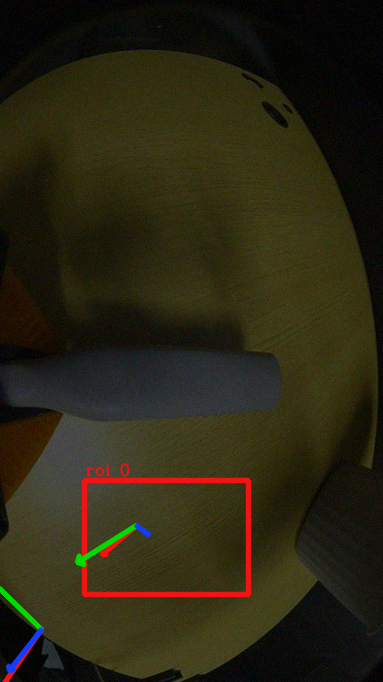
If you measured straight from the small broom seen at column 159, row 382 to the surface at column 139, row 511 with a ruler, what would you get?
4.6 in
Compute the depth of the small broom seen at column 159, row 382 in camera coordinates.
4.0 in
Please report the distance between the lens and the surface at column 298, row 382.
8.4 in
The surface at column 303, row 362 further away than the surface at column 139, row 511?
Yes
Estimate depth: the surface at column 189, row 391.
4.2 in
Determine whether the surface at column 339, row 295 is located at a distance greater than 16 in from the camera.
No
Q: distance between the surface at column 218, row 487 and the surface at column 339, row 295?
10.3 in
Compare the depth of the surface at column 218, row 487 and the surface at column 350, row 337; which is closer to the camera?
The surface at column 218, row 487
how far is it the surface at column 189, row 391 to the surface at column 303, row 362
6.5 in
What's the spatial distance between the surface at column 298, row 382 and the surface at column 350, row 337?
5.5 in
